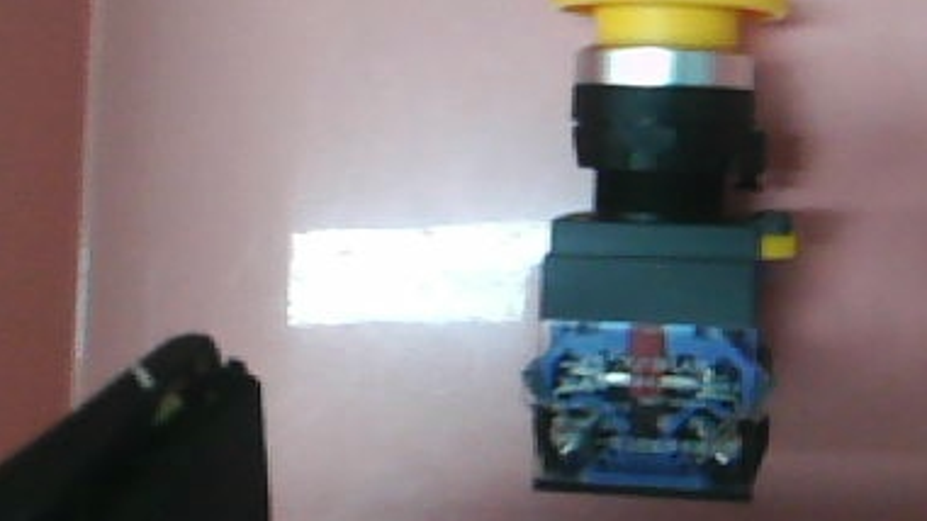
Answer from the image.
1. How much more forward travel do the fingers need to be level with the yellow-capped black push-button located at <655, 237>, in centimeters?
Estimated 6.3 centimeters.
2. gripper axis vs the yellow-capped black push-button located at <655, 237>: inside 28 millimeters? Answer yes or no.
Yes
